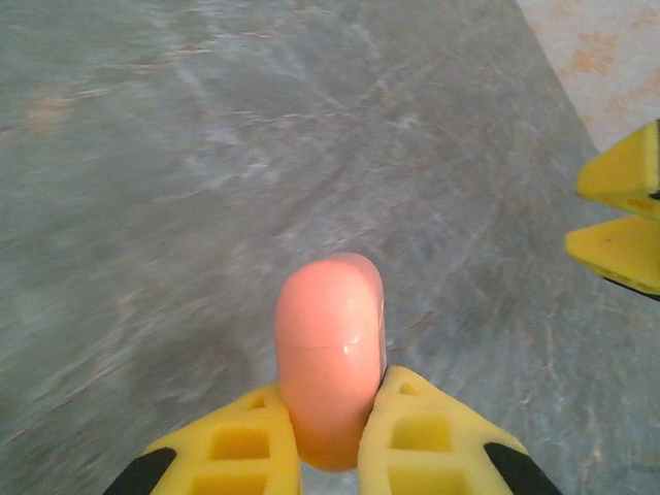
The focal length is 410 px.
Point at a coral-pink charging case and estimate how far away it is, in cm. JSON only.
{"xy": [330, 341], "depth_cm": 7.2}
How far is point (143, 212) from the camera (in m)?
0.149
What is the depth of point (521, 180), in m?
0.341
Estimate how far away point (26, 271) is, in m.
0.122
